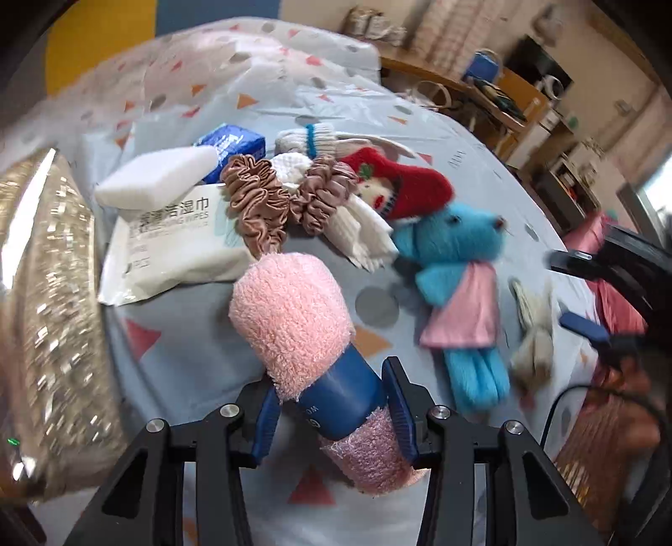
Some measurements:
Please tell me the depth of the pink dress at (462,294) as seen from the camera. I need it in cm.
approximately 15.1 cm
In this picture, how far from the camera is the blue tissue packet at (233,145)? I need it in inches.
approximately 6.8 in
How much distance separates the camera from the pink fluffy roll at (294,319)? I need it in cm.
approximately 10.0 cm
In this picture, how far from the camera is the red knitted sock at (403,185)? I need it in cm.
approximately 17.2 cm
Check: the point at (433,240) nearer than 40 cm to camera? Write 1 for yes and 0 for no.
1
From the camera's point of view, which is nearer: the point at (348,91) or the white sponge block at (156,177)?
the white sponge block at (156,177)
